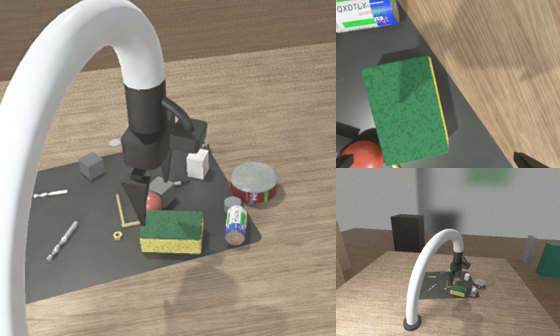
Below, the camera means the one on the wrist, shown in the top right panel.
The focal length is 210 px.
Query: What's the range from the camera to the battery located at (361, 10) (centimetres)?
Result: 19.2
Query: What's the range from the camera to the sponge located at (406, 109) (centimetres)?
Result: 19.8
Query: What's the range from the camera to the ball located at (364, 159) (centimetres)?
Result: 20.1
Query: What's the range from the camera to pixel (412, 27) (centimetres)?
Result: 22.6
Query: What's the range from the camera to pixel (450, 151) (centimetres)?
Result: 24.2
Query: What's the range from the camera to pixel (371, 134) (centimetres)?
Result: 23.8
